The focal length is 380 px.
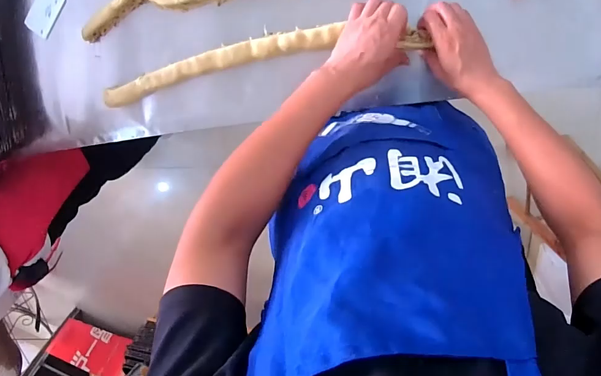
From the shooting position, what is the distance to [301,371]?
0.741 feet

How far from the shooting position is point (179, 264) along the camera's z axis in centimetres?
36.2

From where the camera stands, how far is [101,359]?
6.138 ft

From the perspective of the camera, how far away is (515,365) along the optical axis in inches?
7.71

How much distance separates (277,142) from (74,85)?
1.792 ft

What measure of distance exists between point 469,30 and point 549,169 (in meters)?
0.220

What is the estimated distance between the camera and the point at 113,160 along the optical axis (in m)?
1.113

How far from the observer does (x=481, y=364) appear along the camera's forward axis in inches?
8.04

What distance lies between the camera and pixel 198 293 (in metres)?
0.342

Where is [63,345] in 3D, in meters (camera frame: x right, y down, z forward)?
(-1.567, 1.048, 1.947)

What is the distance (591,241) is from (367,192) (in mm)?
257

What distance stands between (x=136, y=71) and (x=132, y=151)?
2.001ft

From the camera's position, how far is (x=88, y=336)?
6.683 ft

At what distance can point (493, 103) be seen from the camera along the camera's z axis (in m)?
0.441

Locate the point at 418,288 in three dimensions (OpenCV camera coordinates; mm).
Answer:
(81, 73, 253)

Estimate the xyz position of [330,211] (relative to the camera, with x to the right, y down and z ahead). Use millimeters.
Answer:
(31, 24, 391)
